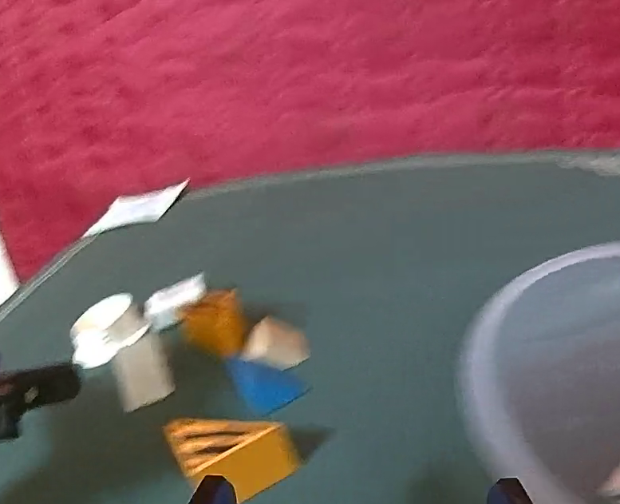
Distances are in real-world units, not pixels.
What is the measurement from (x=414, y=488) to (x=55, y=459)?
21.6 cm

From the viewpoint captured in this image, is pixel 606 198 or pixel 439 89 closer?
pixel 606 198

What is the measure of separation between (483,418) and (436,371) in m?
0.083

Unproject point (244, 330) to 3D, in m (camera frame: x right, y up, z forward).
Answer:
(-0.044, -0.051, 0.323)

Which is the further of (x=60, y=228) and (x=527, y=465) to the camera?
(x=60, y=228)

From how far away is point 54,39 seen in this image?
741 millimetres

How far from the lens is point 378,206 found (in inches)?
19.21

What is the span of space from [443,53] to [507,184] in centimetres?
22.8

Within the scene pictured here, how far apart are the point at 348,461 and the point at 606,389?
0.428 ft

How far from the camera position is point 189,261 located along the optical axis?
1.565 feet

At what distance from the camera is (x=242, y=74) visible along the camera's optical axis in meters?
0.685

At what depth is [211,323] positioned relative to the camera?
0.985 ft

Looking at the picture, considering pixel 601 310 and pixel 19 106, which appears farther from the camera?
pixel 19 106

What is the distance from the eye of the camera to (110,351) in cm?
34.6

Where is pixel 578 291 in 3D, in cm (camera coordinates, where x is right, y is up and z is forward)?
(15.1, -1.7, 24.9)

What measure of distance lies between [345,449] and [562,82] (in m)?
0.568

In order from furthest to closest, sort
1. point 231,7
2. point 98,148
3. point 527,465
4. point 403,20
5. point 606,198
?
point 98,148 > point 231,7 > point 403,20 > point 606,198 > point 527,465

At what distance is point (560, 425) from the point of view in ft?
0.624

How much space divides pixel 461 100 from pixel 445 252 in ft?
1.092

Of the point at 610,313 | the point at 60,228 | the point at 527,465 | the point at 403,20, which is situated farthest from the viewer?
the point at 60,228

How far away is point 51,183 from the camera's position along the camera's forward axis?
2.814 ft

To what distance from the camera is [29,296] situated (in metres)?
0.539

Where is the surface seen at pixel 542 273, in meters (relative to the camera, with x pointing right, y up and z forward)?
(0.126, -0.008, 0.247)
